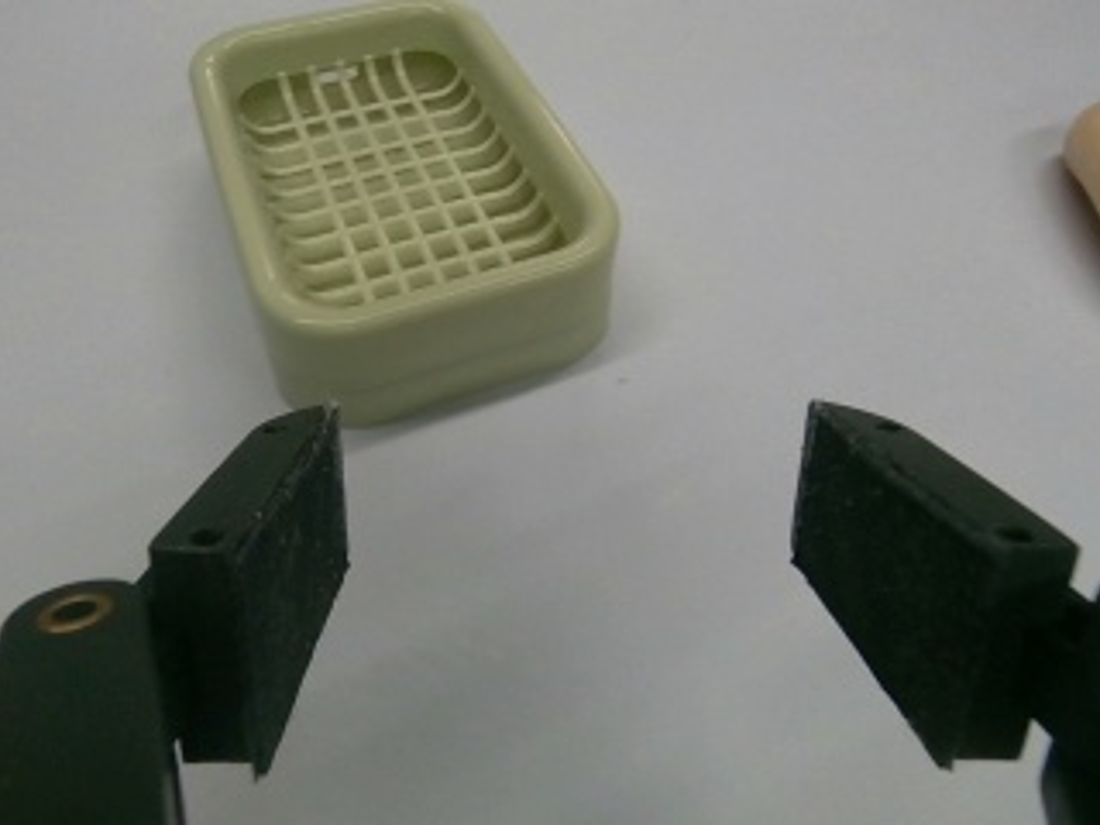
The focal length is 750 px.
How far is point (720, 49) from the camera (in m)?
0.265
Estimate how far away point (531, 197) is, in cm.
19.4
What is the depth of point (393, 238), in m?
0.186
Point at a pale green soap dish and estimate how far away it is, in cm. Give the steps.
Position in the image: (421, 207)
Edge pixels: (237, 247), (573, 147)
Span in the image = √((573 − 237)² + (247 − 147)²) = 351 px
Physical span ≈ 8.2 cm
Distance = focal length × physical span / span in the image = 750 × 8.2 / 351 = 17.5 cm
